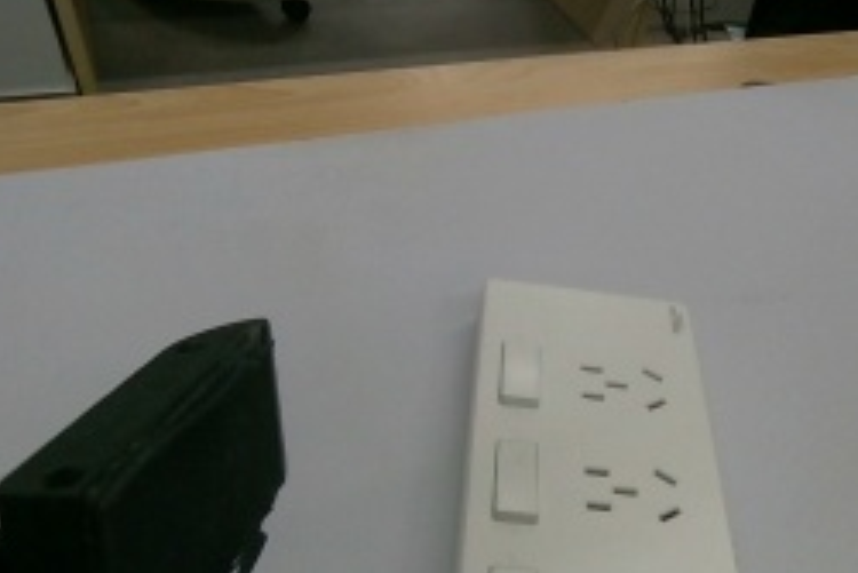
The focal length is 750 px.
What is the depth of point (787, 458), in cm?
29.1
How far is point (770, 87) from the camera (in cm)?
52.4
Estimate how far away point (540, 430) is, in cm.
25.0
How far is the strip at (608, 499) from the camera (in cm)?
24.5
